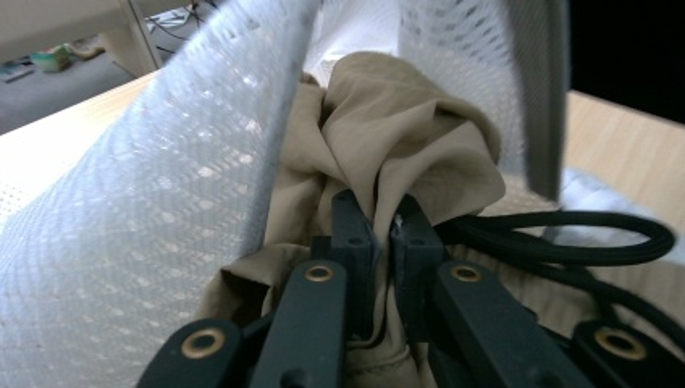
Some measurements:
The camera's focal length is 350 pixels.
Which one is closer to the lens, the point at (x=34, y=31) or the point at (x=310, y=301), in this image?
the point at (x=310, y=301)
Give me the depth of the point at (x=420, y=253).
75 millimeters
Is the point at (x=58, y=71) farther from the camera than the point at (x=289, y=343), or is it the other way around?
the point at (x=58, y=71)
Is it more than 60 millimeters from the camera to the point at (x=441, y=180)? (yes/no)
yes
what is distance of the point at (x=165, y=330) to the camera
117 millimeters
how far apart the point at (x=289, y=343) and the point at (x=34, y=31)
1523 millimeters
